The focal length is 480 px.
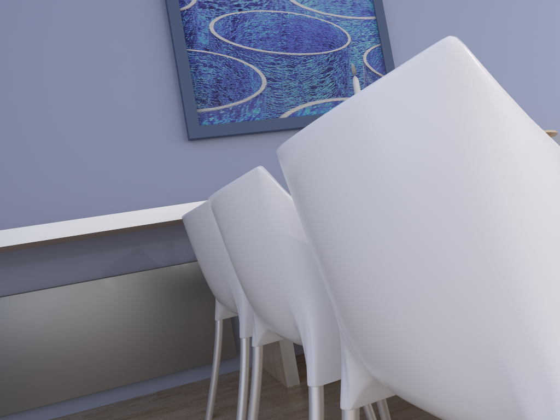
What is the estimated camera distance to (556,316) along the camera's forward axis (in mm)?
387

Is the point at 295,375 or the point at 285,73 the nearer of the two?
the point at 295,375

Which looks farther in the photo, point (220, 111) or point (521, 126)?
point (220, 111)

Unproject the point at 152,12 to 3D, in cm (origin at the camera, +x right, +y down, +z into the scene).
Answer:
(-66, -102, 250)

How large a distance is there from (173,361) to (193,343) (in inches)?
4.8

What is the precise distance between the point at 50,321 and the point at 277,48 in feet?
5.78

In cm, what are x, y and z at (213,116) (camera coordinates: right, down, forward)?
(-34, -48, 248)

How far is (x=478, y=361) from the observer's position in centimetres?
44

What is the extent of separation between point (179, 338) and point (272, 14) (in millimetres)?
1758

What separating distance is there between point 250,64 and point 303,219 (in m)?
2.09

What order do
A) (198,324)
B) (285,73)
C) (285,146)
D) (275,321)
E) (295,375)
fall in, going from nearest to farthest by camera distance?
(285,146) < (275,321) < (295,375) < (198,324) < (285,73)

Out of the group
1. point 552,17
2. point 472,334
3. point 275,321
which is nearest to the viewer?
point 472,334

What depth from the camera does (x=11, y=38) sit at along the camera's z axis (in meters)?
2.29

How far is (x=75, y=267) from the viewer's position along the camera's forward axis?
2281 millimetres

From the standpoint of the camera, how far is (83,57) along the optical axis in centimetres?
238

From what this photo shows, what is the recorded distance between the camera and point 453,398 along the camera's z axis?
48 cm

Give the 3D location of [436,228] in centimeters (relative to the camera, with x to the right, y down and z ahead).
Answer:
(14, 2, 43)

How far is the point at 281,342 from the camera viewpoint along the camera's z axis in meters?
2.07

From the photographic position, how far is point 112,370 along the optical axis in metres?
2.22

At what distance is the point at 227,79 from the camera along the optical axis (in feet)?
8.27

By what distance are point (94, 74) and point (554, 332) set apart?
2.42m

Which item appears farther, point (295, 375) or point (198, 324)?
point (198, 324)

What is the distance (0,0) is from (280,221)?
7.04ft
